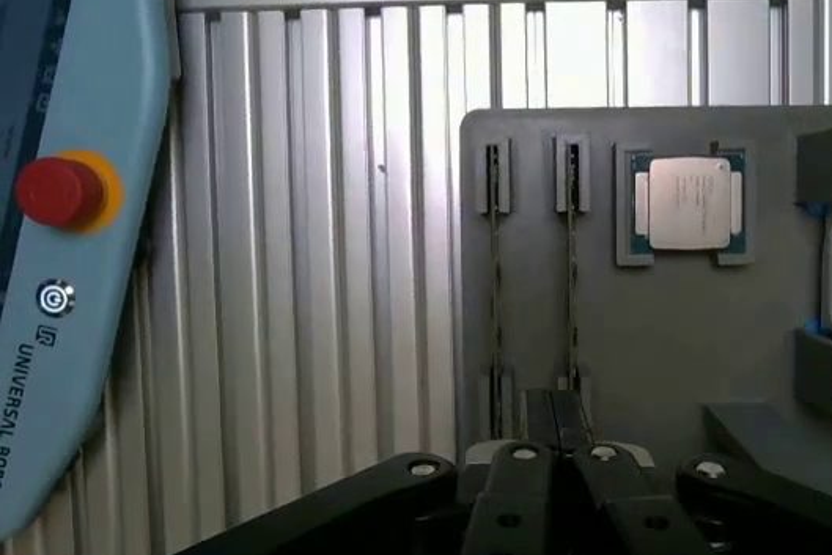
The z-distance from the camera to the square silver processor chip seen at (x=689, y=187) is 284 millimetres.
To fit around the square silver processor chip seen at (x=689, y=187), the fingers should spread 38 millimetres.
